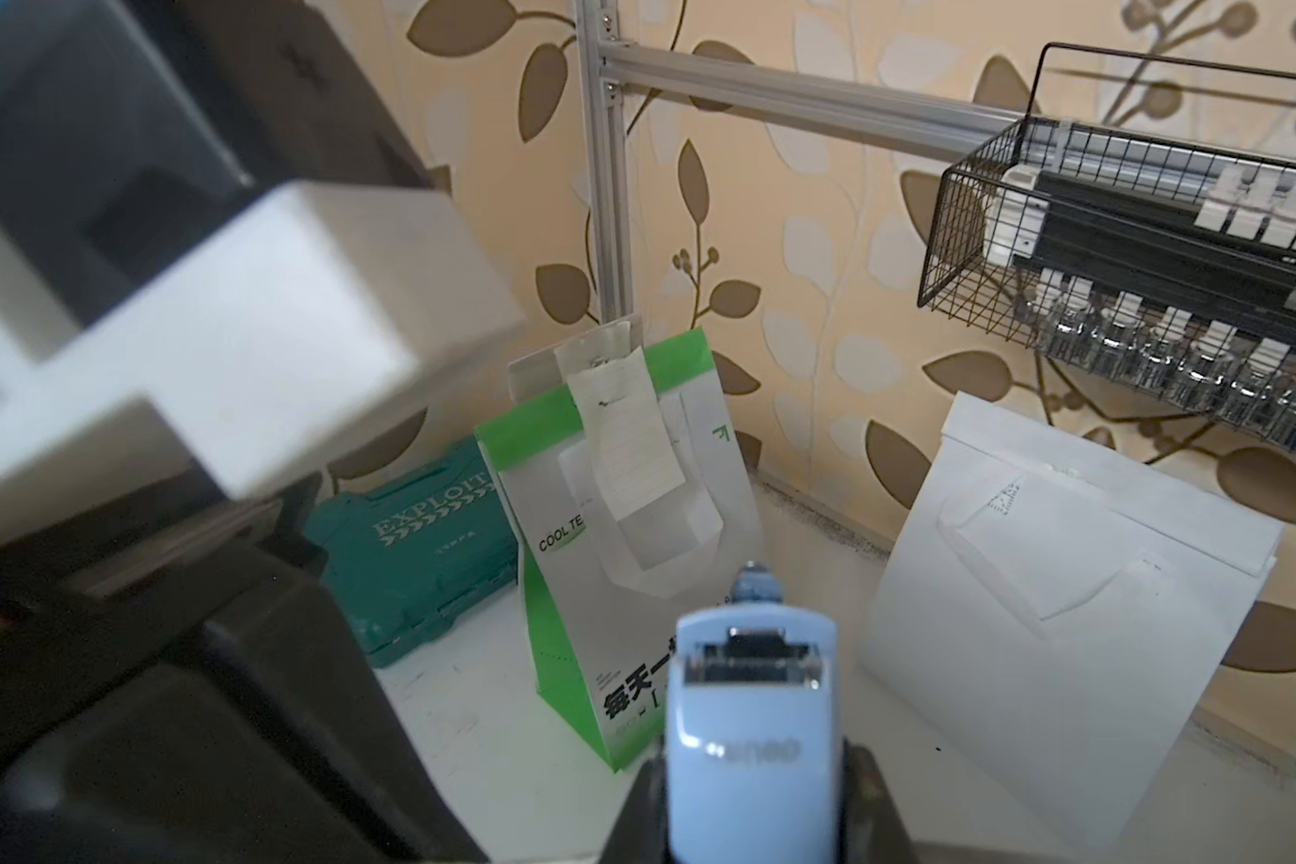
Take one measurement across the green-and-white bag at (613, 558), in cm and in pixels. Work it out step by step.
Physical size ~ 20.3 cm
Opposite edges: (522, 581), (759, 524)
Size in pixels = sqrt((759 - 522)**2 + (581 - 524)**2) = 244 px
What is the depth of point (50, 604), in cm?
10.0
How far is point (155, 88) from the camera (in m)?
0.06
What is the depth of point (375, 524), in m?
0.63
